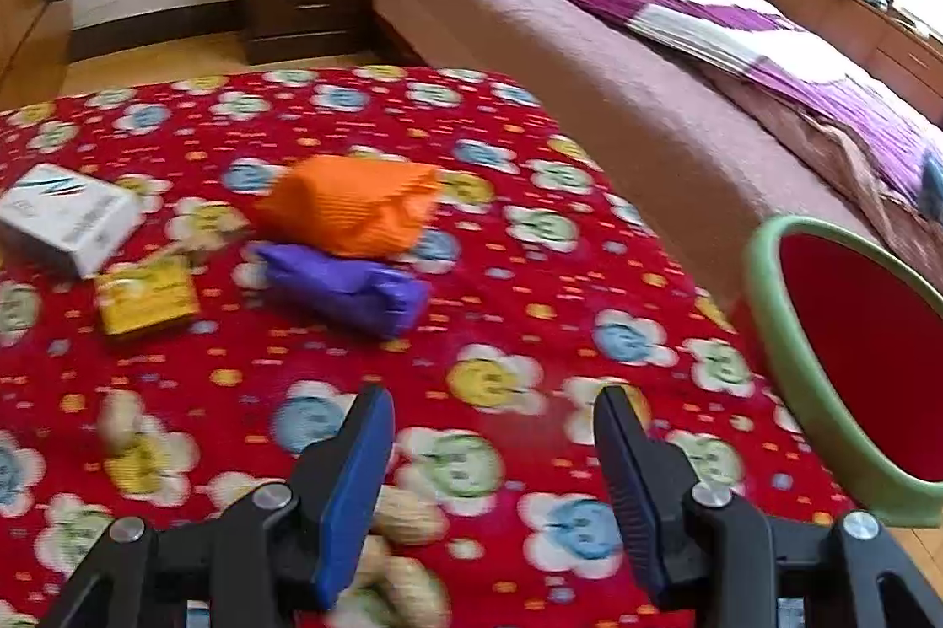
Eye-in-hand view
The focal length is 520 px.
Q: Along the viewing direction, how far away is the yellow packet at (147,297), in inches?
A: 7.1
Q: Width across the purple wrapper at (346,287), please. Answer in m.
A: 0.026
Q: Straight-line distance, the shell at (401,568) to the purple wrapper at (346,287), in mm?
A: 112
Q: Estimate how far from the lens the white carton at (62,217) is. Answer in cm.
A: 18.9
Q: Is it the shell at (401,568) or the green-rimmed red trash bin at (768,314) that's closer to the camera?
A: shell
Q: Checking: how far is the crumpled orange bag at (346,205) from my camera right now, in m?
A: 0.219
